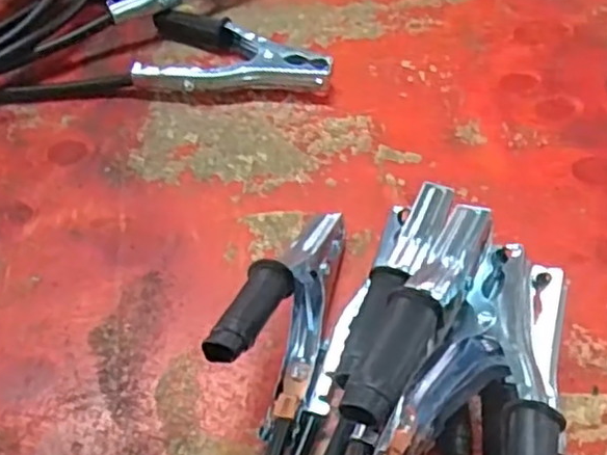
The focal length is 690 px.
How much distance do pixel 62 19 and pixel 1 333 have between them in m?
0.260

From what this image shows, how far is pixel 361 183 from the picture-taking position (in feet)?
1.480

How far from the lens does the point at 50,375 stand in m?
0.364

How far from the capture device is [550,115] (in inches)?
19.37

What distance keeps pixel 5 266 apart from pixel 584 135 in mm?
387

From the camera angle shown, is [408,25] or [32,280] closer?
[32,280]

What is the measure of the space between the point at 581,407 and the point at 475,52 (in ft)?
0.940

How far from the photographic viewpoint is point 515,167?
0.463 m

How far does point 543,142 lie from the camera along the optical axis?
478 mm

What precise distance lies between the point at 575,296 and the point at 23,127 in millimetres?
373

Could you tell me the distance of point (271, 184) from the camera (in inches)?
17.76

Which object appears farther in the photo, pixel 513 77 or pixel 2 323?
pixel 513 77

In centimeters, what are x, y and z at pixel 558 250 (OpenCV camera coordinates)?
(15.4, 1.4, 41.7)

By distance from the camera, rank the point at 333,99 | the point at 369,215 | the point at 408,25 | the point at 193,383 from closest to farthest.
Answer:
1. the point at 193,383
2. the point at 369,215
3. the point at 333,99
4. the point at 408,25

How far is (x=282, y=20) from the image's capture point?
0.551 metres

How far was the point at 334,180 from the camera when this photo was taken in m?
0.452

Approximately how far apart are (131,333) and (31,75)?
0.766 feet

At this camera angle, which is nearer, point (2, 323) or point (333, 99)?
point (2, 323)

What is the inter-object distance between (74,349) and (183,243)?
8.9 cm

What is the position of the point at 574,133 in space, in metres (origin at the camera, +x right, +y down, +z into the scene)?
(0.189, -0.065, 0.484)

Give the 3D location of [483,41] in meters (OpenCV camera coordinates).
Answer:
(0.140, -0.145, 0.540)

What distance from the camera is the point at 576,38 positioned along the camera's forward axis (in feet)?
1.785

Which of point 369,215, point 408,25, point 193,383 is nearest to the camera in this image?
point 193,383
